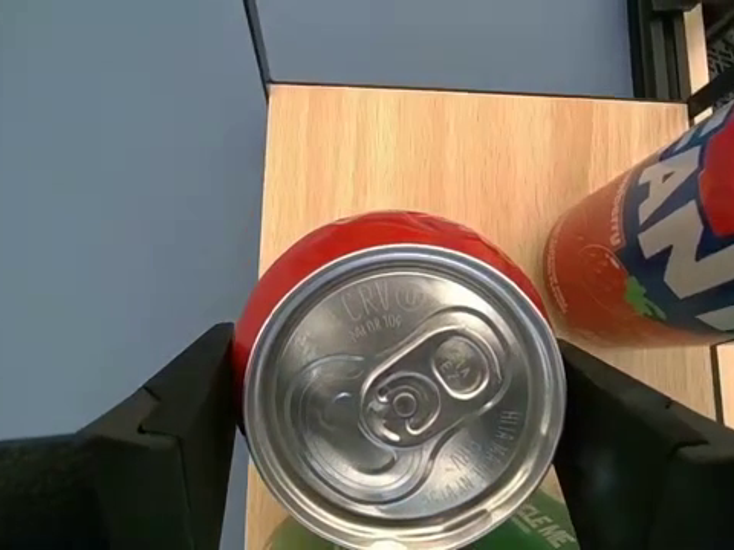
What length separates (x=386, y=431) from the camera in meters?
0.086

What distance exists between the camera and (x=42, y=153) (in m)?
0.256

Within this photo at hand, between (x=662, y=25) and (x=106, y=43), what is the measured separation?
31.1 centimetres

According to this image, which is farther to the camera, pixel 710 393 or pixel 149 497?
pixel 710 393

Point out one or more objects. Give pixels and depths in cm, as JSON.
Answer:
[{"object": "red-sided can", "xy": [402, 381], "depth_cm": 8.6}]

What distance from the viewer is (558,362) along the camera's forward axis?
86 mm

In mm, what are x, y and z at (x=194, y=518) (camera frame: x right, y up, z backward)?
(-23, -33, -66)

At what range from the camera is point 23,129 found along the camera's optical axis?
0.258 m

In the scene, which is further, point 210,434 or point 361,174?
point 361,174

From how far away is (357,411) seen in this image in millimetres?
85

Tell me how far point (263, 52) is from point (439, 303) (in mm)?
239

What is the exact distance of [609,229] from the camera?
0.547ft

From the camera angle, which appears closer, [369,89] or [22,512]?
[22,512]

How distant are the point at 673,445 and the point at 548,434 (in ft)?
0.083

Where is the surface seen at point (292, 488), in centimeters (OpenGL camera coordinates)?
(-1.3, -3.7, -8.4)

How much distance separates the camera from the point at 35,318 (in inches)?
9.54

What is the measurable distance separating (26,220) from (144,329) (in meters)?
0.086

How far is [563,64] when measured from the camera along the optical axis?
291mm
